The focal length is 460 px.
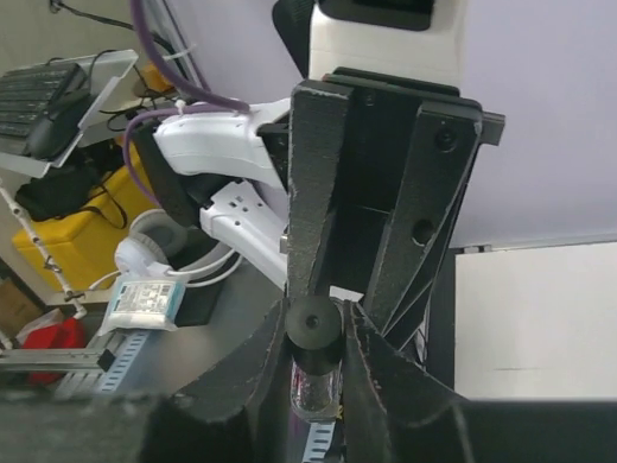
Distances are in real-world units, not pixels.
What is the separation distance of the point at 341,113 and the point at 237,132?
22.0cm

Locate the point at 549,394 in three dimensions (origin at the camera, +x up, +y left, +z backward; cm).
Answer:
(-17.7, -26.2, -48.2)

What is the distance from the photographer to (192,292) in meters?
0.794

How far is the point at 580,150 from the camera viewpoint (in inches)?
24.49

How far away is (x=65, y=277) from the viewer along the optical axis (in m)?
2.401

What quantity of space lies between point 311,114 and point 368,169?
33mm

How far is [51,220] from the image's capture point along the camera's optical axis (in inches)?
94.86

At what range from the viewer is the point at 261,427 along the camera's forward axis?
6.4 centimetres

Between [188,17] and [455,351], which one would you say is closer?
[455,351]

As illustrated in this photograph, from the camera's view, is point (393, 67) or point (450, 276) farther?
point (450, 276)

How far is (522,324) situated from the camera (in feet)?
1.851

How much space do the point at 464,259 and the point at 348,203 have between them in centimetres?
54.4

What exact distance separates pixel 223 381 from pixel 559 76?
635mm

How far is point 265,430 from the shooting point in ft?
0.217

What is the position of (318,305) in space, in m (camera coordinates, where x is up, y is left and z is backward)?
(-0.019, -0.003, -0.116)

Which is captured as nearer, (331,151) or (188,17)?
(331,151)

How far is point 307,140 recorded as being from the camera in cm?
17.2

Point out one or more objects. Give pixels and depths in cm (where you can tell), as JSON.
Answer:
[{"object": "black cap", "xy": [311, 323], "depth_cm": 11.6}, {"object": "glass", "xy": [318, 389]}]
